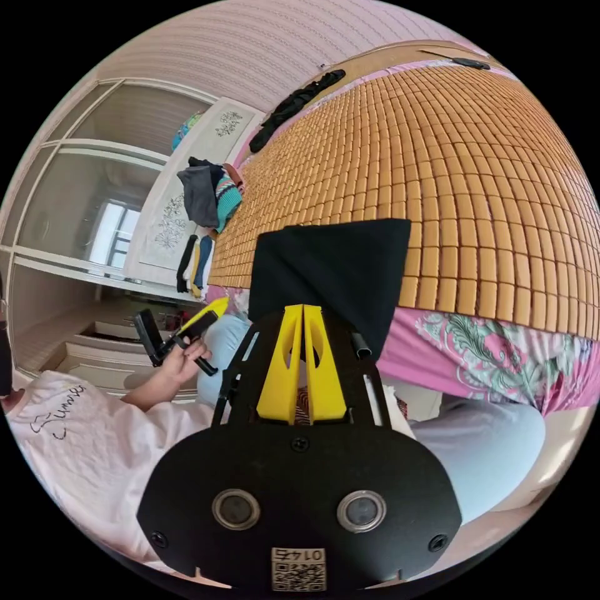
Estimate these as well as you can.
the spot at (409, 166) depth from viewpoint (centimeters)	18.5
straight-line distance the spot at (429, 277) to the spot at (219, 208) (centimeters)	81.7
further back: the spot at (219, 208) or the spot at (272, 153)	spot at (219, 208)
